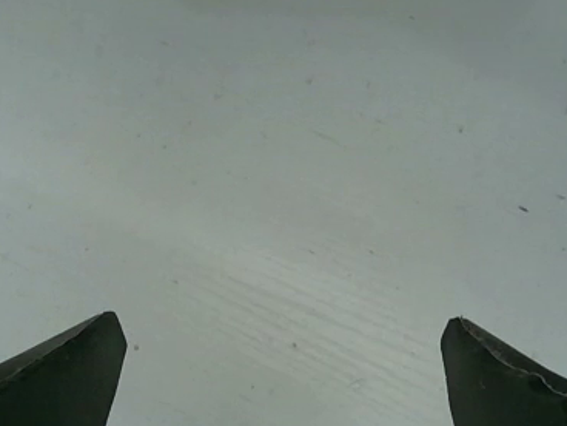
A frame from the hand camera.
What's the distance from my viewpoint to the spot at 541,386? Reply in plain English. I'd estimate 0.094 meters.
Range to the spot at 552,417? Reply in plain English. 0.083 meters, roughly.
The spot at 48,309 — depth? Reply in plain English. It's 0.278 meters away.
Estimate the true distance between the spot at 161,173 and the spot at 199,374. Reply in plain English. About 0.099 meters.
distance from camera to the spot at 199,374? Reply in plain English. The depth is 0.271 meters.
So how far away from us is the spot at 26,164 in this picture? Reply in plain English. It's roughly 0.298 meters from the lens.
What's the camera's distance to the spot at 376,289? Reply in plain English. Its depth is about 0.286 meters.
